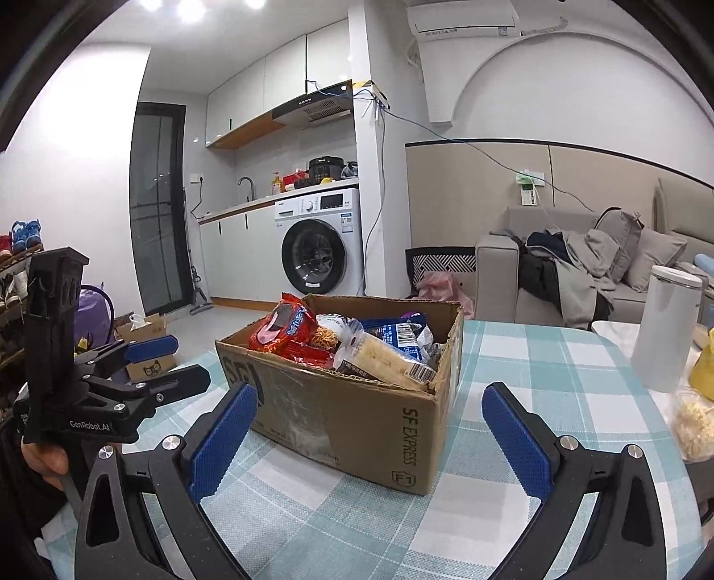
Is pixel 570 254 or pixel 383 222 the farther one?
pixel 383 222

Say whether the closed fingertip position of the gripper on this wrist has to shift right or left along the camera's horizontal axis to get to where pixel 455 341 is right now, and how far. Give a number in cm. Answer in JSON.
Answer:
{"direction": "right", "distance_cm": 6.8}

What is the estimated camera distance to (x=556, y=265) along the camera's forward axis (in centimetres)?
104.2

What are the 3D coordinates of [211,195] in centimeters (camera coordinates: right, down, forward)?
(-173.6, -124.5, 246.2)

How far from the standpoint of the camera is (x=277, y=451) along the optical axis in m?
0.236

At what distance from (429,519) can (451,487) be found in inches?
1.48

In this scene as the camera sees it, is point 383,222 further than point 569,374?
Yes

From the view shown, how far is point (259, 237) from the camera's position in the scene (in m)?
2.103

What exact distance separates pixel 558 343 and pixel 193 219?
3111mm

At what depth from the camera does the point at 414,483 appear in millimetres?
178

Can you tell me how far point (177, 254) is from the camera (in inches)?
90.81

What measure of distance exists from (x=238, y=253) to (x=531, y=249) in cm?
228.6

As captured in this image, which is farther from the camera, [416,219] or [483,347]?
[416,219]

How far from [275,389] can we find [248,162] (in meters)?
3.105

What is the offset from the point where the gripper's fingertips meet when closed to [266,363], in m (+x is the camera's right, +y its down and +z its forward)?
(-0.082, 0.007, 0.072)

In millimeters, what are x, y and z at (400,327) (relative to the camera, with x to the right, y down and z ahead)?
(27, 16, 238)

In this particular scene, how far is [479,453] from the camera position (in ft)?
0.718

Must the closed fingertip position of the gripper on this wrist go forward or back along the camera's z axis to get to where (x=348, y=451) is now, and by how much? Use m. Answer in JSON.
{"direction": "forward", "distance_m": 0.065}

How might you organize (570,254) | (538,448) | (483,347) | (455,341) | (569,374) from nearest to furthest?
(538,448) → (455,341) → (569,374) → (483,347) → (570,254)

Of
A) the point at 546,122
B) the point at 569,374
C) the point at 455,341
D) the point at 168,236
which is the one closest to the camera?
the point at 455,341

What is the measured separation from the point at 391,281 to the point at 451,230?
0.734m

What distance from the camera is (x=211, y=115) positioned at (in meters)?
2.144

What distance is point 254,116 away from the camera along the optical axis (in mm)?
1936

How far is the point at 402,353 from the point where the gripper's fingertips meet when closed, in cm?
8.2

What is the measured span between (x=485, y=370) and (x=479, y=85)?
259.3cm

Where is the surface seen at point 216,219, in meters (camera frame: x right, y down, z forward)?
(-1.510, -0.884, 2.297)

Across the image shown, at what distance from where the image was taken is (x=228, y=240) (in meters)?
2.277
